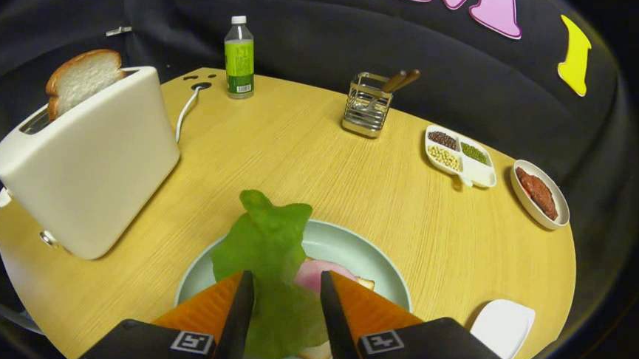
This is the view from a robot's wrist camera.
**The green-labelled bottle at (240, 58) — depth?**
approximately 0.425 metres

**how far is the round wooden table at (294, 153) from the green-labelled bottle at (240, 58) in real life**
approximately 0.274 metres

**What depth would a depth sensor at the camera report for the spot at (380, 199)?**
approximately 0.319 metres

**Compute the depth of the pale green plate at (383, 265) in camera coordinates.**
approximately 0.216 metres

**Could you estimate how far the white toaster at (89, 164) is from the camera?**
approximately 0.141 metres

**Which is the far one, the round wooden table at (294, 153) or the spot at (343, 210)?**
the round wooden table at (294, 153)

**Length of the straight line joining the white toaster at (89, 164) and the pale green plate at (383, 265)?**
approximately 0.295 metres

